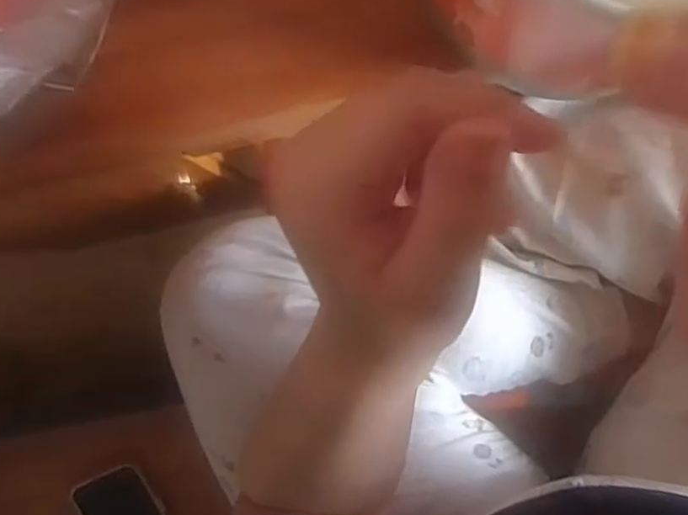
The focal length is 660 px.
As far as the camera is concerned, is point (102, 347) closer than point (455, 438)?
No

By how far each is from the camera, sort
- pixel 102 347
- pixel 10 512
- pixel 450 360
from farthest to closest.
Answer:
pixel 102 347 → pixel 10 512 → pixel 450 360

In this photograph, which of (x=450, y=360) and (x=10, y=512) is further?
(x=10, y=512)

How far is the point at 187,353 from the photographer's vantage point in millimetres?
472

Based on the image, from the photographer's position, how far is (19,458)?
0.654 m

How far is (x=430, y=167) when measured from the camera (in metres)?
0.163

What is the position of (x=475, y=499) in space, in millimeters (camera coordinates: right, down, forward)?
(101, 188, 492)

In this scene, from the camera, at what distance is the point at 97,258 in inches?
41.52

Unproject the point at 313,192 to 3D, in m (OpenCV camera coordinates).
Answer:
(-0.009, -0.018, 0.187)

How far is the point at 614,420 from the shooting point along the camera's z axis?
0.538 metres

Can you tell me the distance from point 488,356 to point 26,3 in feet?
1.254

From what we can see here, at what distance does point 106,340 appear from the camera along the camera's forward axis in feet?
3.365

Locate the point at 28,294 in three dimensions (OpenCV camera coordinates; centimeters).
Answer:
(-47.9, 5.8, 98.6)

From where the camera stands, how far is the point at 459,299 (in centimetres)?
21.5

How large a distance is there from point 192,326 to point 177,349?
0.026 m

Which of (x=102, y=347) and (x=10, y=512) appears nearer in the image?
(x=10, y=512)

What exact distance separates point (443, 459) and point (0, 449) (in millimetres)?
461

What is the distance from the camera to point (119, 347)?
3.356 feet

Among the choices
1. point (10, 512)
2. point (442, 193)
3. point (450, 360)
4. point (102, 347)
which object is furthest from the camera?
point (102, 347)

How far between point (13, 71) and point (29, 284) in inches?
33.14

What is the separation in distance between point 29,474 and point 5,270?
41.9 cm

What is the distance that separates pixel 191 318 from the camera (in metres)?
0.468

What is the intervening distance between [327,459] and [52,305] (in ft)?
2.668
